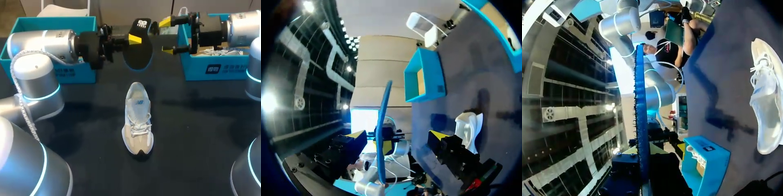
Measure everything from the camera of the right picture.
What's the distance between the surface at (585,45) and the surface at (605,47), in feet? about 5.9 feet
Depth estimate for the surface at (636,39), please. I need it in feet. about 7.2 feet
Okay, the surface at (609,93) versus the surface at (590,136): which one's closer to the camera? the surface at (590,136)
Please compute the straight-line distance between the surface at (590,136) and the surface at (658,43). I need it in feet. about 16.0 feet
Tell me how far into the scene the surface at (605,47) sits, measured from the camera. I need it in feet. about 17.7 feet
Where along the depth axis is the surface at (585,45), counting from the camera, in feet? about 12.2 feet
How far does the surface at (636,39) sit from the surface at (609,93), in feet? about 14.5 feet
the depth at the surface at (569,140), in feet? about 8.9 feet
